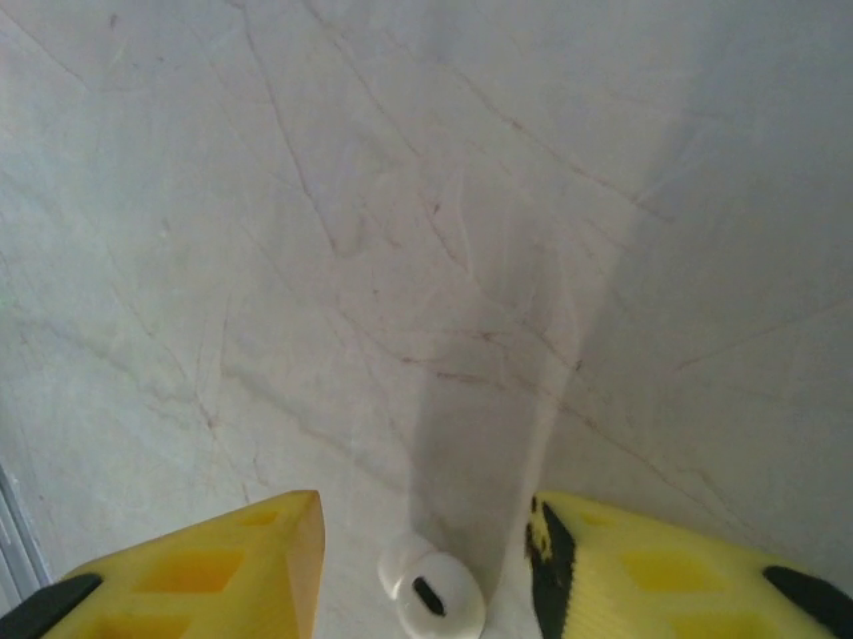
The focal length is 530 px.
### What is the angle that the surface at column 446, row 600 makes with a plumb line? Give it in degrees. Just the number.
53

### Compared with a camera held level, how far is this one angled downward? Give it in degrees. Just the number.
56

